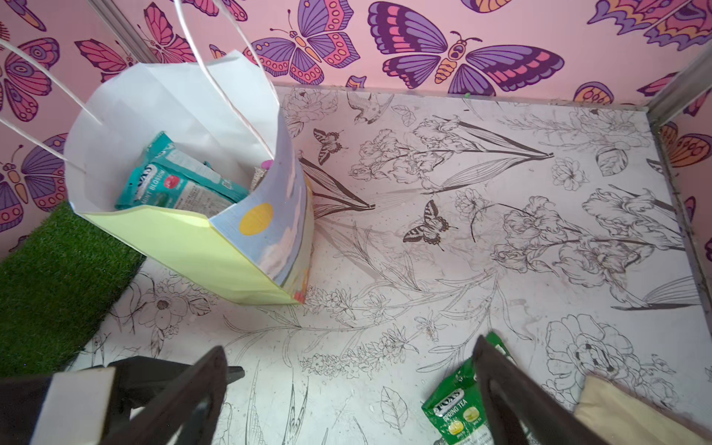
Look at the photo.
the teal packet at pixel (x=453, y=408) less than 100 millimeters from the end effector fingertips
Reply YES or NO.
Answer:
NO
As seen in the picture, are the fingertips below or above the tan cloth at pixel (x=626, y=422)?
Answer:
above
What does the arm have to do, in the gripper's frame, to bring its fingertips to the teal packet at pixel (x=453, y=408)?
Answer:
124 millimeters to the right, then 238 millimeters down, then 112 millimeters forward
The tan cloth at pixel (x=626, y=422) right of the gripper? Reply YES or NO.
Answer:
YES
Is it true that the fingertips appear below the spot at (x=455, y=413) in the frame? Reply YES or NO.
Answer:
NO
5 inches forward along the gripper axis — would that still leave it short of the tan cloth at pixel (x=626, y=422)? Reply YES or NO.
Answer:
NO
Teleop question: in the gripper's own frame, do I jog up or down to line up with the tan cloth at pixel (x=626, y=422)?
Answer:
down
